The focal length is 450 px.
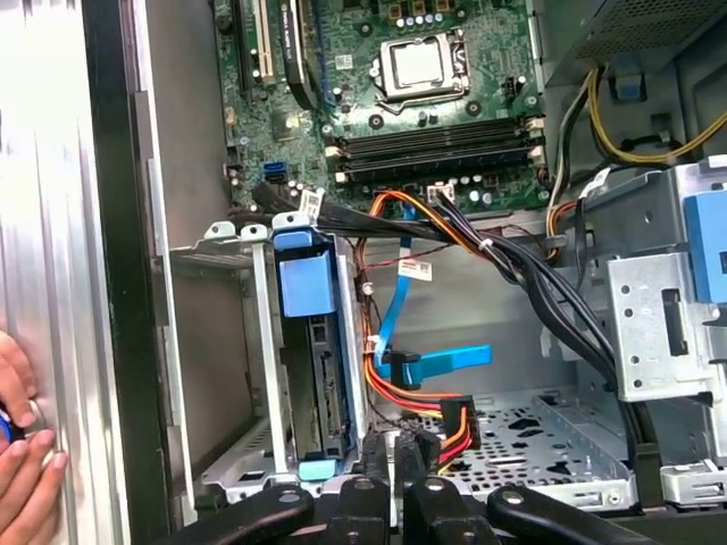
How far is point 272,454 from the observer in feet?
0.81

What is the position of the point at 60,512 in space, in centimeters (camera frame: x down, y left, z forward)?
(20.0, 25.7, 37.9)

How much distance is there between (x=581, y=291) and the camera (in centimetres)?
28.7

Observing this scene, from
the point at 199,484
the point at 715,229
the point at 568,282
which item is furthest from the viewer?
the point at 568,282

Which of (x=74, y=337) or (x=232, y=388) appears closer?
(x=232, y=388)

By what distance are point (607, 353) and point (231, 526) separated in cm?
20.1

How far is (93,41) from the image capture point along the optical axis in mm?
200

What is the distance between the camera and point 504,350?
353 mm

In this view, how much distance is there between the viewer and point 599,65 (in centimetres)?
32.1

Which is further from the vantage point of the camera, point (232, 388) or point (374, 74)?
point (374, 74)

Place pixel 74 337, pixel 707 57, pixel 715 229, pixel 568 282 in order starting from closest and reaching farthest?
pixel 715 229 → pixel 568 282 → pixel 707 57 → pixel 74 337

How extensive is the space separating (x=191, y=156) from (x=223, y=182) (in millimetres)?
49

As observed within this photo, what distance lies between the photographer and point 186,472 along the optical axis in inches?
7.84

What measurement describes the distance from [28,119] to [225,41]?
19.1 centimetres

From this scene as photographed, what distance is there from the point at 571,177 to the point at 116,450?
43.2 cm

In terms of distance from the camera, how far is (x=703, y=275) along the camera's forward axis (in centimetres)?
18.3

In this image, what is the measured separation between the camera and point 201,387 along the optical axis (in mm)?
269

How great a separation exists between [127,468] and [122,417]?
22 millimetres

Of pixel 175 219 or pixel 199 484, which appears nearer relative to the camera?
pixel 199 484

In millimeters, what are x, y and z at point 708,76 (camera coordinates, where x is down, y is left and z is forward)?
(-142, -243, 313)

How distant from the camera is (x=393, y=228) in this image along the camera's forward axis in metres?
0.29

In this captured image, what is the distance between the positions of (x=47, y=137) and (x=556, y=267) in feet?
1.43

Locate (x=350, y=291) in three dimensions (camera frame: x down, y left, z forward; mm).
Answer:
(6, 6, 223)
